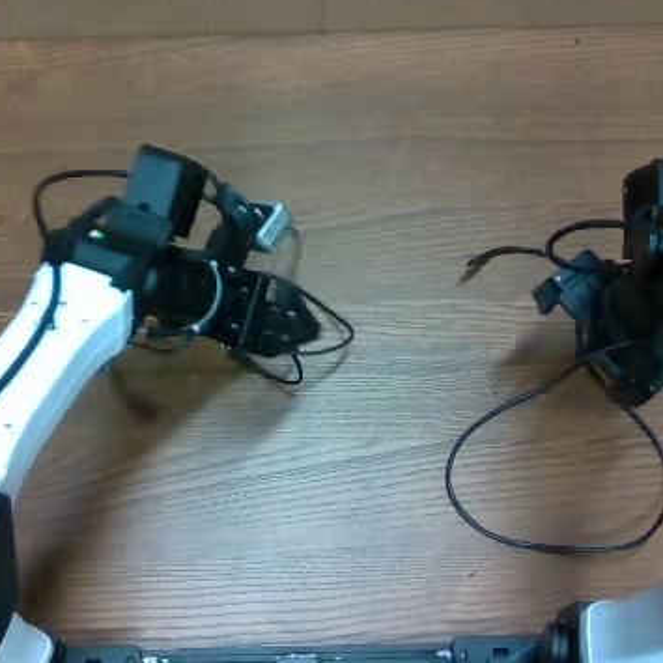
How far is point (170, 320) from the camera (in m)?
0.692
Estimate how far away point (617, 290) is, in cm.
69.8
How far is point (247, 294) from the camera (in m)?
0.702
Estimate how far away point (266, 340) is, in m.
0.704
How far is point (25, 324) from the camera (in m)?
0.520
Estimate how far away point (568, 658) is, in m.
0.695
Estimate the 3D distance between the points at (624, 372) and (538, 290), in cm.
10.8
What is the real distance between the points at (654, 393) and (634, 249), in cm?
19.6
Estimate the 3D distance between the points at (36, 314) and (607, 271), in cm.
52.2
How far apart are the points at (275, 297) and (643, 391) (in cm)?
34.3
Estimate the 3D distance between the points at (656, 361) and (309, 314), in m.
0.307
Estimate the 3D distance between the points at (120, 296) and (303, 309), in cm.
23.2
